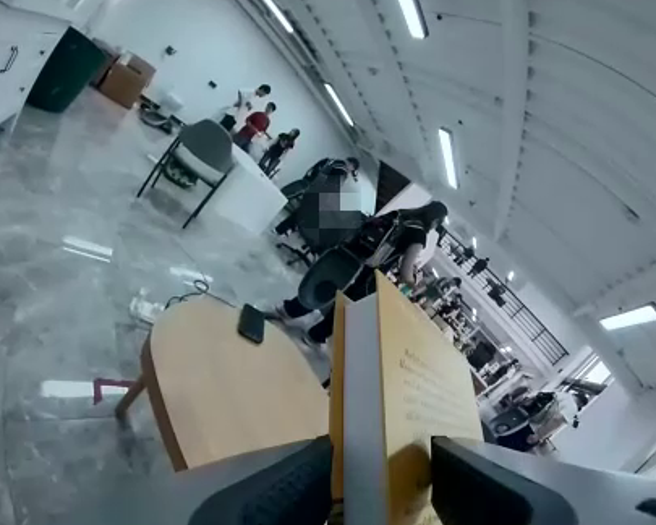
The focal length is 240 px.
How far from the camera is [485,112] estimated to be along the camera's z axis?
2331 millimetres

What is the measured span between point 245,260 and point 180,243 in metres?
0.68

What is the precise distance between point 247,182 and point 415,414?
2.90m

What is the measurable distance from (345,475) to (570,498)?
8.6cm

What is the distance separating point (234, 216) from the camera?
2.82 m

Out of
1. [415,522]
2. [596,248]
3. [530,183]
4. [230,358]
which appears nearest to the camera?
[415,522]

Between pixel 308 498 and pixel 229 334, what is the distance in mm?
652

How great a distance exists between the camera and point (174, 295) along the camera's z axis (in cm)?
127.5

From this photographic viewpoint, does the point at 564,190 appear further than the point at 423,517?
Yes

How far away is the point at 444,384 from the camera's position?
0.12 m

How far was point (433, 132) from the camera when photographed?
3.60 metres

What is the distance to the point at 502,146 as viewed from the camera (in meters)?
2.29

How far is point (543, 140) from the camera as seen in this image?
179.6cm

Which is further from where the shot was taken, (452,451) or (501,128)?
(501,128)

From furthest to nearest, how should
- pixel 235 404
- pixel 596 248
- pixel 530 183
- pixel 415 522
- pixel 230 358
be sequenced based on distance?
pixel 530 183 > pixel 596 248 > pixel 230 358 > pixel 235 404 > pixel 415 522

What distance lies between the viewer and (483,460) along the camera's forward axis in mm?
57

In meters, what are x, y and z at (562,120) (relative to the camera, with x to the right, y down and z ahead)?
(1.873, -1.374, 1.446)

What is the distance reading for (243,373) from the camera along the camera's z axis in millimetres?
570

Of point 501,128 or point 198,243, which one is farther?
point 501,128

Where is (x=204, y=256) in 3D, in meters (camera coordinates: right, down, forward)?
(-0.919, -0.066, 1.830)

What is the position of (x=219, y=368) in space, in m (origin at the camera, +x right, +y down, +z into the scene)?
(-0.262, 0.234, 0.529)

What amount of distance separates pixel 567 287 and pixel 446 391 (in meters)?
4.40

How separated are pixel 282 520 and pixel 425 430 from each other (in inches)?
2.98
